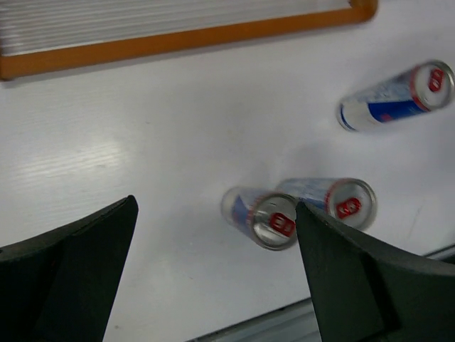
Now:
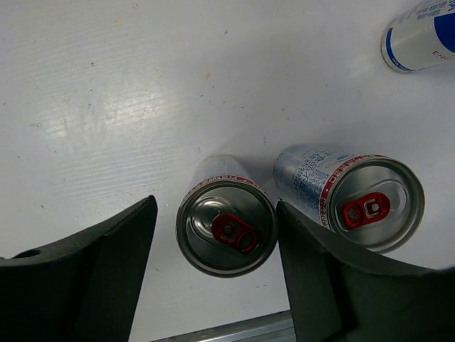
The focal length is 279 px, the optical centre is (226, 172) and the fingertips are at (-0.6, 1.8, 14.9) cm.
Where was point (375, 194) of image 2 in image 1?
[353, 199]
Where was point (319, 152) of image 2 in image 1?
[314, 179]
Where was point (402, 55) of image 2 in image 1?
[350, 121]
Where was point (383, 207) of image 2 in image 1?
[357, 206]
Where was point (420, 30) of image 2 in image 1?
[360, 108]
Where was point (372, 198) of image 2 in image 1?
[351, 201]
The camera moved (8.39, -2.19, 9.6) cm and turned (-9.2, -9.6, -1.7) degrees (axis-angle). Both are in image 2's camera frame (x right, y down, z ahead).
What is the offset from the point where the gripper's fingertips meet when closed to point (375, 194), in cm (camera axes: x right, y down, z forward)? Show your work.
Same point in image 1: (353, 199)
Lens distortion: small
With the camera's turn undone = (353, 199) rotated by (9.2, 9.6, 1.7) degrees = (414, 159)
Parallax in x = 414 - 375 = 39 px
Pixels from centre = 414 - 226 = 188 px
Depth = (focal length * move right - pixels from centre * move ahead) / parallax = (279 * 8.39 - 188 * 9.6) / 39 = (2340.81 - 1804.8) / 39 = 536.01 / 39 = 13.7 cm
Right of the camera = (x - centre x) * depth / focal length = (375 - 226) * 13.7 / 279 = 7.3 cm
Down from the camera = (y - centre y) * depth / focal length = (194 - 172) * 13.7 / 279 = 1.1 cm
Offset = (right, down, depth) - fingertips = (7.3, 1.1, 13.7) - (-0.6, 1.8, 14.9) = (7.9, -0.7, -1.2) cm
Between the fingers? no
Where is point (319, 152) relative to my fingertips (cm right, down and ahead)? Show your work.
Same point in image 1: (314, 179)
Lens distortion: small
With the camera's turn undone = (314, 179) rotated by (9.2, 9.6, 1.7) degrees = (370, 136)
Parallax in x = 370 - 319 = 51 px
Pixels from centre = 370 - 226 = 144 px
Depth = (focal length * move right - pixels from centre * move ahead) / parallax = (279 * 8.39 - 144 * 9.6) / 51 = (2340.81 - 1382.4) / 51 = 958.41 / 51 = 18.8 cm
Right of the camera = (x - centre x) * depth / focal length = (319 - 226) * 18.8 / 279 = 6.3 cm
Down from the camera = (y - centre y) * depth / focal length = (152 - 172) * 18.8 / 279 = -1.3 cm
Offset = (right, down, depth) - fingertips = (6.3, -1.3, 18.8) - (-0.6, 1.8, 14.9) = (6.9, -3.1, 3.9) cm
Between the fingers? no
